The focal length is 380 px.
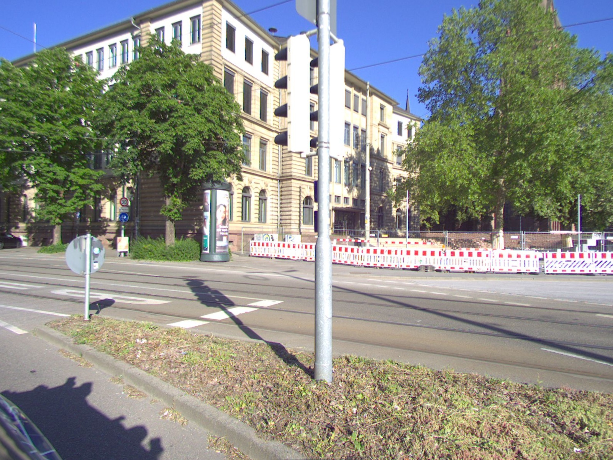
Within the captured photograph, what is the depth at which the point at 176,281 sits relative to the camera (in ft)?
41.8

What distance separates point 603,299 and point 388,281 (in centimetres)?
626

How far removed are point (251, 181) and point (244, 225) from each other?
375 cm

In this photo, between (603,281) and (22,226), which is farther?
(22,226)

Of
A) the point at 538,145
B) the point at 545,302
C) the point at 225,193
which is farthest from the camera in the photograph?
the point at 538,145

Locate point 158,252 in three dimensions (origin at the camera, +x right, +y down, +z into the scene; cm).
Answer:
(-866, 130, 2272)

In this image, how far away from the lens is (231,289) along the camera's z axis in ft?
35.2

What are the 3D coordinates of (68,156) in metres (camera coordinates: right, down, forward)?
(-20.39, -6.09, 33.52)

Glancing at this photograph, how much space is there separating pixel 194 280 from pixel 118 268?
6513 mm

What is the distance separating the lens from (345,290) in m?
10.7

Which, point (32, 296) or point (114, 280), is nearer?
point (32, 296)

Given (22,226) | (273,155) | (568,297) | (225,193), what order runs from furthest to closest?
(22,226)
(273,155)
(225,193)
(568,297)

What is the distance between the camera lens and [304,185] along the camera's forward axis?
3743cm

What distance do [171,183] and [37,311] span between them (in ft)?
51.4

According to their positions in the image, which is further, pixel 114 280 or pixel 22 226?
pixel 22 226

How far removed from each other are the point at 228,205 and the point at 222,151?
4.63 m

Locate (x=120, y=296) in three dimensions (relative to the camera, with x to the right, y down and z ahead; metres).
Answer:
(-4.51, 1.56, 9.46)

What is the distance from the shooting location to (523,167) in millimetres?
25455

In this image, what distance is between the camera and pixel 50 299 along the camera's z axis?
29.1ft

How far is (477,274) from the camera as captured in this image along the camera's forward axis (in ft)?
57.7

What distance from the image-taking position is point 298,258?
23254mm

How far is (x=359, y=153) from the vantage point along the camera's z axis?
46118 millimetres

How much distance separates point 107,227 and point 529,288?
3432 centimetres
